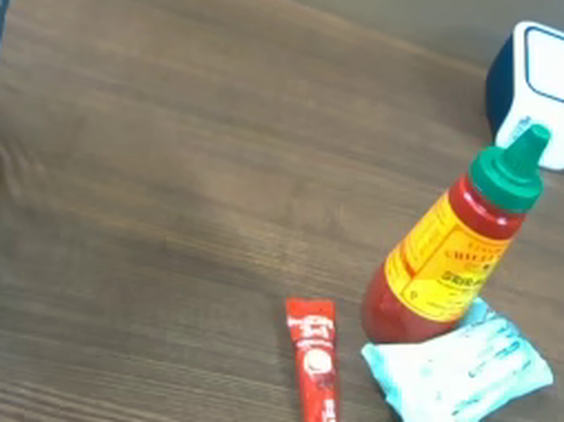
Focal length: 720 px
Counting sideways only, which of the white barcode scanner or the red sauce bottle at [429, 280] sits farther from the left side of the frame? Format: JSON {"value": "the white barcode scanner"}
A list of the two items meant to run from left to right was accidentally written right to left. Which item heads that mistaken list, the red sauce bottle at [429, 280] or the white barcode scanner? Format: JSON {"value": "the white barcode scanner"}
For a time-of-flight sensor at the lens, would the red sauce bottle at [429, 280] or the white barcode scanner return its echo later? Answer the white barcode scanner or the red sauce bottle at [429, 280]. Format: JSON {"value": "the white barcode scanner"}
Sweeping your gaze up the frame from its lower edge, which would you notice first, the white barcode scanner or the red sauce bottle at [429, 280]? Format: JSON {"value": "the red sauce bottle"}
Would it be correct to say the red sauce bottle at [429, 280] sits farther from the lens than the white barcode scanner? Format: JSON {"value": "no"}
